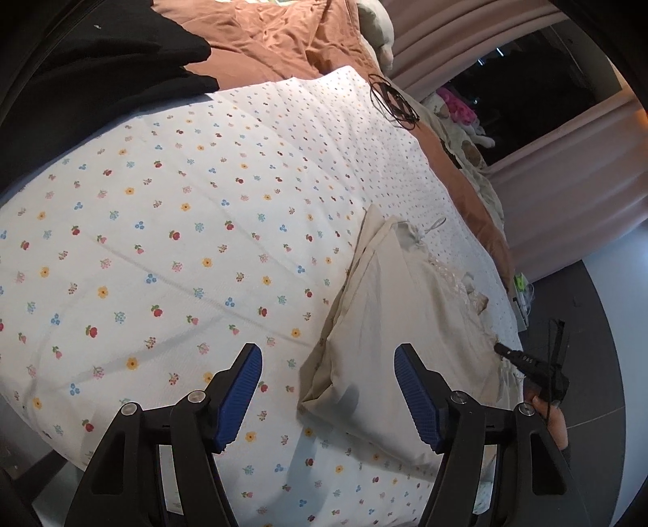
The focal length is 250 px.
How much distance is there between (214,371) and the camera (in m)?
0.137

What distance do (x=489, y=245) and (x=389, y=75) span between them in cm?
116.4

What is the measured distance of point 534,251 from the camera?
1.449m

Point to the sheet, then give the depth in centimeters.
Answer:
[182,226], 15.4 centimeters

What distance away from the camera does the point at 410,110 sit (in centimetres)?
66.3

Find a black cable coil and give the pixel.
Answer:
[391, 99]

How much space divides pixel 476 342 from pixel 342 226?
11.89 inches

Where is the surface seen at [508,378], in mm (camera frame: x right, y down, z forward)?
(514, 273, 524)

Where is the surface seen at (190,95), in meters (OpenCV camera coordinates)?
(-0.154, -0.213, 0.195)

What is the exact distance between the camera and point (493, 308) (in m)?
0.669

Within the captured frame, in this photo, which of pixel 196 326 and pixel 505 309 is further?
pixel 505 309

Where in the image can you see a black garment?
(93, 73)

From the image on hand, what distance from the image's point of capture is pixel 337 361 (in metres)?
0.160

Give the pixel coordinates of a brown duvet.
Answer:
[263, 36]

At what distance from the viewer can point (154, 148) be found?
0.152 metres

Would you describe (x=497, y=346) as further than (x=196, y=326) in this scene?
Yes

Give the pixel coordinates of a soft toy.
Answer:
(378, 28)

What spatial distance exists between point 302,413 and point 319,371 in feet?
0.114

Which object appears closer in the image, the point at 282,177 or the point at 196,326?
the point at 196,326

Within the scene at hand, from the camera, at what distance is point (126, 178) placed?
130mm

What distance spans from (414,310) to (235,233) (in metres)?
0.208

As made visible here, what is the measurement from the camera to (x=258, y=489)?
11.9 cm
